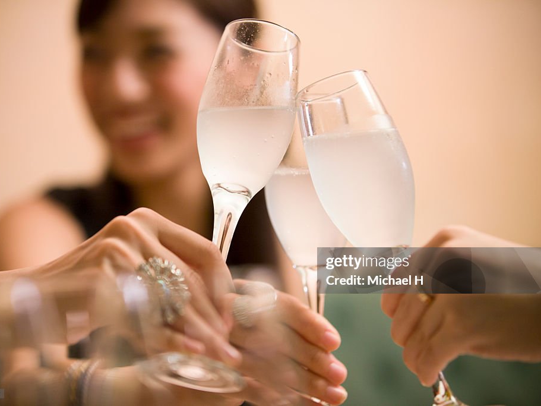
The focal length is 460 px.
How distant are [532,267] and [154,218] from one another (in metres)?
0.36

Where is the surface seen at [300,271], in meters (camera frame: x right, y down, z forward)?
(0.03, 0.07, 0.50)

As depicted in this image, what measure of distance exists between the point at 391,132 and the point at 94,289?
28 cm

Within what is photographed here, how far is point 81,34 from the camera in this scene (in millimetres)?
1477

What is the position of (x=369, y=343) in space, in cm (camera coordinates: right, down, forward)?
(26, 36, 120)

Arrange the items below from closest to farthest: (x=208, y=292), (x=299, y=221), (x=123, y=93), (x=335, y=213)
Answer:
(x=208, y=292) → (x=335, y=213) → (x=299, y=221) → (x=123, y=93)

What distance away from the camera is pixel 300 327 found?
28 centimetres

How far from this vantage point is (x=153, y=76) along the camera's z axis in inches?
51.9

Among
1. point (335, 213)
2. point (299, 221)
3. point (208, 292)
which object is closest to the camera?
point (208, 292)

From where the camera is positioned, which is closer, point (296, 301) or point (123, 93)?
point (296, 301)

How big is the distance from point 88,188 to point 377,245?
130cm

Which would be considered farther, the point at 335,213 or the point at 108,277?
the point at 335,213

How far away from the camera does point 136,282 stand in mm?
222

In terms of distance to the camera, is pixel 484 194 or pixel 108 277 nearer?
pixel 108 277

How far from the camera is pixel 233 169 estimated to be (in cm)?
38

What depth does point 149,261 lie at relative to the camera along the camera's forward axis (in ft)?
0.93

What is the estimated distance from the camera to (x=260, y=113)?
0.38 meters

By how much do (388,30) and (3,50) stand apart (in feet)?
4.11

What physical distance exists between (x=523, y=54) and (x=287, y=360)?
1579mm

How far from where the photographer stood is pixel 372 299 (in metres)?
1.25

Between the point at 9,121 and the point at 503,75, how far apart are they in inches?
62.5

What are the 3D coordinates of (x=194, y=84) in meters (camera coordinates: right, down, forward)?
(-0.22, -0.34, 1.30)

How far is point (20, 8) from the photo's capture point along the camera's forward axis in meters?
1.50
